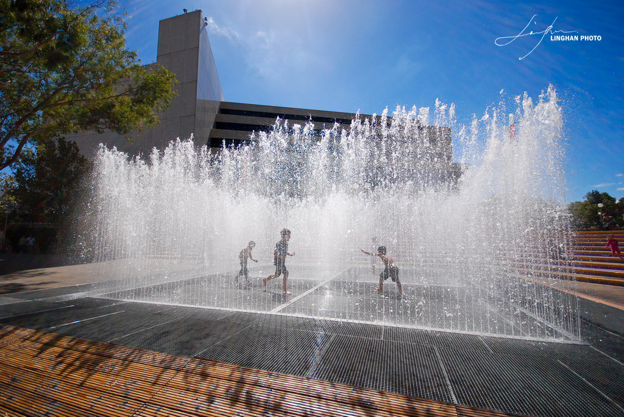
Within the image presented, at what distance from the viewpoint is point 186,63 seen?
84.1 feet

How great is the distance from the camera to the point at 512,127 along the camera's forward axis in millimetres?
12430

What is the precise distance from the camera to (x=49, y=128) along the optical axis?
478 inches

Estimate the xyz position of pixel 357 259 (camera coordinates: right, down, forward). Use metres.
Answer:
(2.54, 2.83, 16.03)

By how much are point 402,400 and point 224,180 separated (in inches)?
693

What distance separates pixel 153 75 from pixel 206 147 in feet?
53.2

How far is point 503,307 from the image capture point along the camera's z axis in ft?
19.1

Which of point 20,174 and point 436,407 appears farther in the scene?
point 20,174

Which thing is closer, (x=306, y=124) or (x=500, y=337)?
(x=500, y=337)

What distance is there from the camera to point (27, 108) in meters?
11.2

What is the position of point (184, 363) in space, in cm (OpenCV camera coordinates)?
(-137, 167, 308)

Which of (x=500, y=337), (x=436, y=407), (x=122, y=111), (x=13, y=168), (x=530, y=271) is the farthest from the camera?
(x=13, y=168)

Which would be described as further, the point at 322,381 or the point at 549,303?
the point at 549,303

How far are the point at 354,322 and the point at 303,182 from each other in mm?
20997

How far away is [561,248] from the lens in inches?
511

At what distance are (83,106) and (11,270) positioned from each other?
6999 mm

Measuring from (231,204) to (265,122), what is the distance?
83.1 feet

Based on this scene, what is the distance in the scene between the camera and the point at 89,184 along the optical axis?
19328mm

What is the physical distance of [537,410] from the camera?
231 centimetres

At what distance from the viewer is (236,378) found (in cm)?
277

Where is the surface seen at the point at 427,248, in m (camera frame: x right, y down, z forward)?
(6.86, 2.35, 17.00)

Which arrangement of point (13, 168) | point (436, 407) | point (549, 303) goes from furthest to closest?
1. point (13, 168)
2. point (549, 303)
3. point (436, 407)

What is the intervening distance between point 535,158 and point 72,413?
13320 mm
